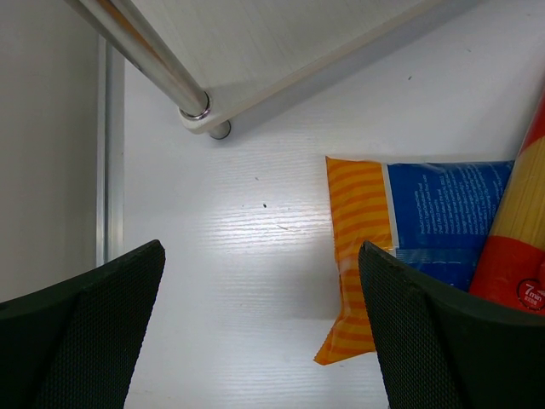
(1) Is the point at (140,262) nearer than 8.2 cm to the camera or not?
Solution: No
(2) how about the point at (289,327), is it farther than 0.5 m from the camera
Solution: No
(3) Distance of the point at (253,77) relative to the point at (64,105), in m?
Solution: roughly 0.258 m
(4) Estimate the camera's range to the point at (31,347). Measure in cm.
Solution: Around 6.8 cm.
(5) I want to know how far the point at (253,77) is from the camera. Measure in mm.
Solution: Looks like 285 mm.
